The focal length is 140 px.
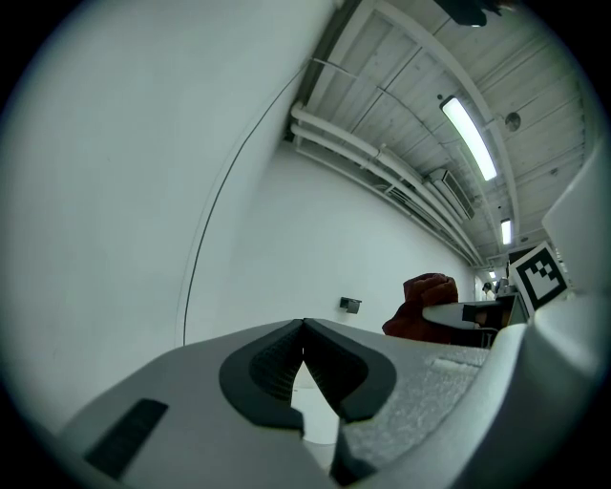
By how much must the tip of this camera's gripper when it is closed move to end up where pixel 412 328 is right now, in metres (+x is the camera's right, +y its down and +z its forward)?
(0.144, 0.064, 0.050)

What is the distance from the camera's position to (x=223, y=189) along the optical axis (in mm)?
573

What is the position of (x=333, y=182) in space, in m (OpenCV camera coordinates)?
(0.335, -0.757, 1.640)

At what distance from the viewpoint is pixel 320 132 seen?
153.9 centimetres

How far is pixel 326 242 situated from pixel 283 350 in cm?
135.4

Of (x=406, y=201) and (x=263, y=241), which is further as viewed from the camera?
(x=406, y=201)

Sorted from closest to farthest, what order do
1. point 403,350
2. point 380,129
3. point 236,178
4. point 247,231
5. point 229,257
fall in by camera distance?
point 403,350 < point 236,178 < point 229,257 < point 247,231 < point 380,129

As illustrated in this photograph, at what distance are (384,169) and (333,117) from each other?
916 mm

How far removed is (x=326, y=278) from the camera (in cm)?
132.2

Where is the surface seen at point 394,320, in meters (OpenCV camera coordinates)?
(0.133, 0.113, 0.182)

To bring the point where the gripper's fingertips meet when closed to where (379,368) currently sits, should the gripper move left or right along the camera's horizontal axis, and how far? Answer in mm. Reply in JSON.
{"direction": "right", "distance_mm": 22}

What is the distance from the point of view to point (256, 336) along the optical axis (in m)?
0.074

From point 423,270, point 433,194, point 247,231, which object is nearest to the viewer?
point 247,231

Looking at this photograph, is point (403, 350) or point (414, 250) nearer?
point (403, 350)

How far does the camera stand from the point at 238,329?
0.958 meters

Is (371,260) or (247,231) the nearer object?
(247,231)

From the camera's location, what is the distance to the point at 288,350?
82 millimetres

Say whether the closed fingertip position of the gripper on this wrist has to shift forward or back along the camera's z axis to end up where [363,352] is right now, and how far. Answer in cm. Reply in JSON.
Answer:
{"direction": "back", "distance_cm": 5.3}

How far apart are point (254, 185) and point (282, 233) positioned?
0.475 meters

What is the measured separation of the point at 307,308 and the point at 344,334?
122.2 centimetres

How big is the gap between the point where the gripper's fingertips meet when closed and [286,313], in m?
1.146

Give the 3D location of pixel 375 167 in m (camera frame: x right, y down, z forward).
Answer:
(0.830, -0.929, 1.495)

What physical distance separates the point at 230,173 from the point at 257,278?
2.620 feet

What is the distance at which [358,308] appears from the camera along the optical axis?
1.264 meters

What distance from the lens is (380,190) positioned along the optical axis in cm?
187.1

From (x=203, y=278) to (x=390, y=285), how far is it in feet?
6.156

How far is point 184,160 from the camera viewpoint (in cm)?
25.8
